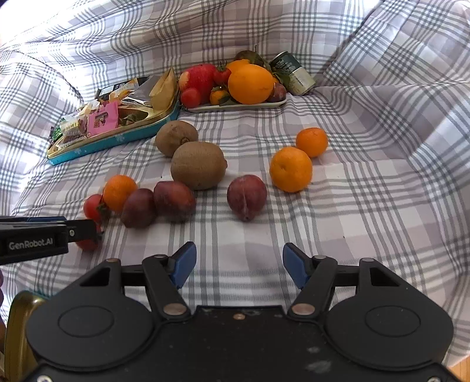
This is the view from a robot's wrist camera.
Q1. Would it be wrong to deny that the plum at (247, 194) is to the left of the brown kiwi at (175, 133), from the camera's perspective?
a: yes b: no
A1. b

Q2. In image pixels, stepping by dx = x of the plum at (247, 194) minus x of the brown kiwi at (175, 133) moves you which way, left or right?
a: right b: left
A2. a

